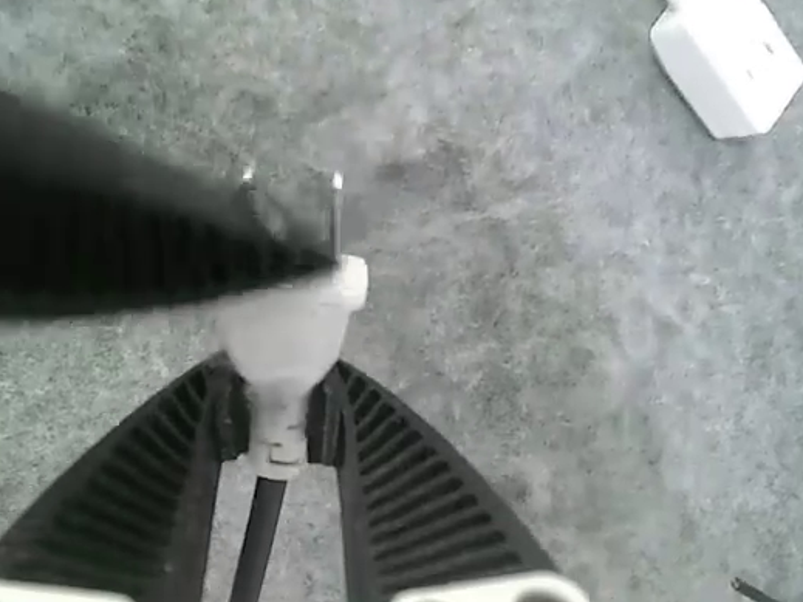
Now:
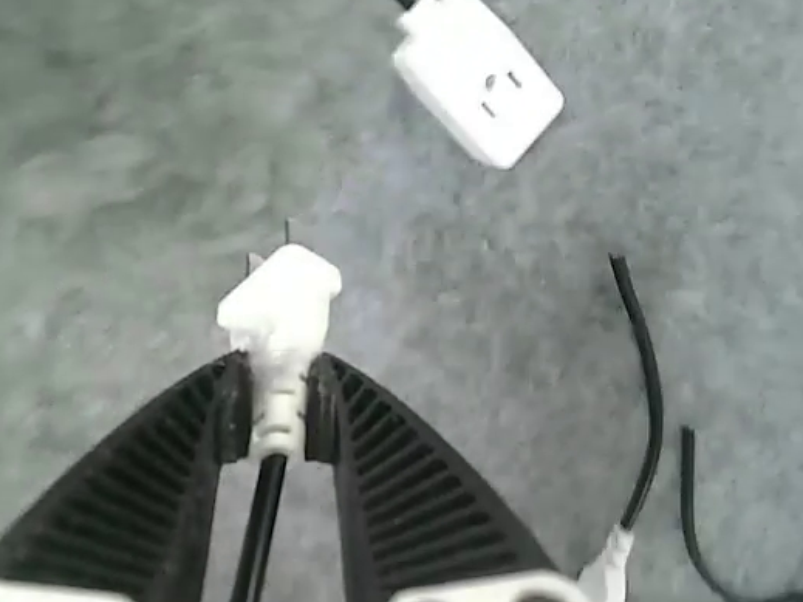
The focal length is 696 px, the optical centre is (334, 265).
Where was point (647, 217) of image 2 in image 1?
out of view
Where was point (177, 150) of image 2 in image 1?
[448, 121]
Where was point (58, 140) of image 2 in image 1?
[341, 107]
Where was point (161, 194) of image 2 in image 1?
[432, 164]
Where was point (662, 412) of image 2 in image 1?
out of view
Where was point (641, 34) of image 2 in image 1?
out of view
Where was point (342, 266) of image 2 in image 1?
[596, 244]
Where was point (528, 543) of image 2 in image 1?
on the gripper
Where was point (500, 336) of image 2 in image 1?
[741, 323]
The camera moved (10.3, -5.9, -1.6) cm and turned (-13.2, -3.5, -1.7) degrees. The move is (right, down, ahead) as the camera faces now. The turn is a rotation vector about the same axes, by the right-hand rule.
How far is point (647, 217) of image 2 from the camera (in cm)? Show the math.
In image 1: out of view, so can't triangulate
Depth ≈ 25.9 cm
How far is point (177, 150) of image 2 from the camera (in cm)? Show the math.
In image 1: (448, 121)
Lens distortion: small
Corrected for the turn = (448, 121) rotated by (13.2, 3.5, 1.7) degrees = (510, -56)
Parallax in x = 510 - 177 = 333 px
Pixels from centre = 510 - 334 = 176 px
Depth = (focal length × move right - pixels from centre × move ahead) / parallax = (696 × 10.3 - 176 × (-1.6)) / 333 = (7168.8 - (-281.6)) / 333 = 7450.4 / 333 = 22.4 cm
